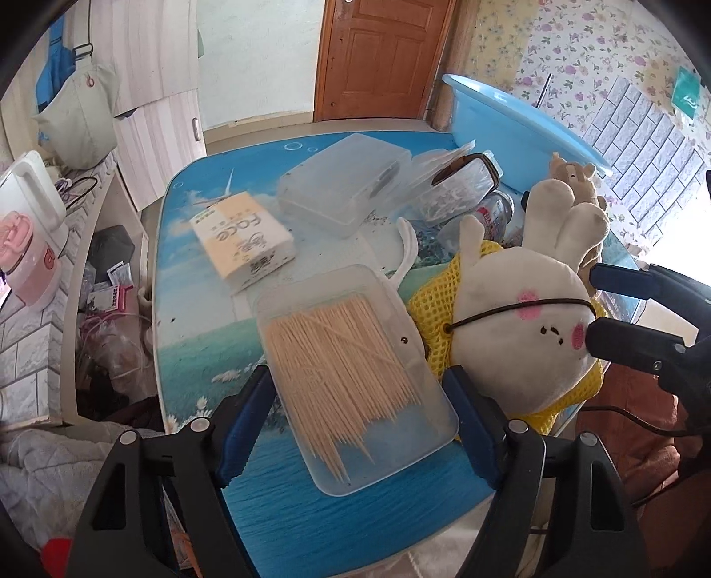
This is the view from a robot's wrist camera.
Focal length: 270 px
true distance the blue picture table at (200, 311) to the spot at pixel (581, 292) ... 19 cm
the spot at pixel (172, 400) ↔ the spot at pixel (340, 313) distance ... 10 cm
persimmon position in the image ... persimmon not visible
